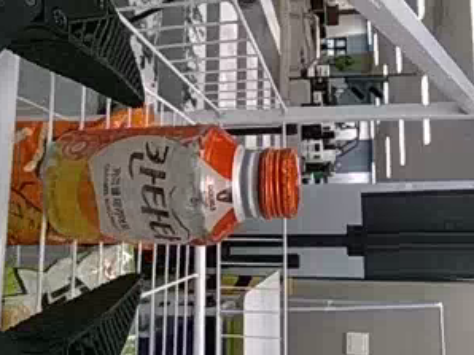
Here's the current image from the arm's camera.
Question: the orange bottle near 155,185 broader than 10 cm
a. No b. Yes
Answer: a.

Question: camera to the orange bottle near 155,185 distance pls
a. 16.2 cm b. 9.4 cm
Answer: a.

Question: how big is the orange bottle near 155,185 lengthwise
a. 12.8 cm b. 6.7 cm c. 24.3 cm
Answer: a.

